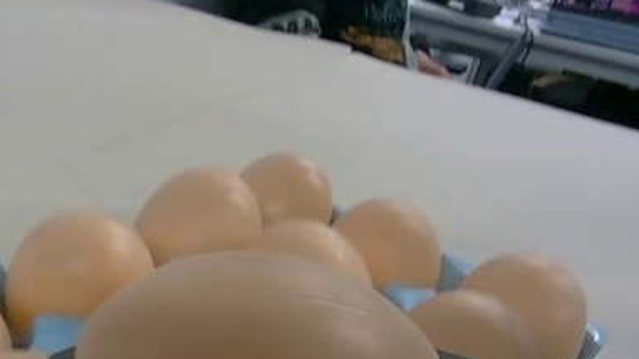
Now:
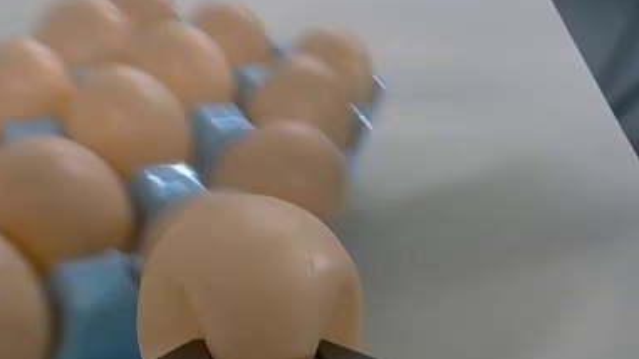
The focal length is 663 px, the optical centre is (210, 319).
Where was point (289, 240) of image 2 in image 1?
moved
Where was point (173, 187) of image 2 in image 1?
out of view
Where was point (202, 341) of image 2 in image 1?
moved
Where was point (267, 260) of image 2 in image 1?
moved
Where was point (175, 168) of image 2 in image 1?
out of view
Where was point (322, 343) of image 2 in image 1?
on the gripper
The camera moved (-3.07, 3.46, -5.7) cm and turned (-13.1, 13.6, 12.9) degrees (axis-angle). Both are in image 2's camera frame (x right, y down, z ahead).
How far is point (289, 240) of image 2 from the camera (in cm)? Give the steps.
In image 1: it moved, so can't triangulate
Estimated depth ~ 9.3 cm
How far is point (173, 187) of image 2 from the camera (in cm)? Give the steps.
In image 1: out of view, so can't triangulate
Estimated depth ~ 16.9 cm
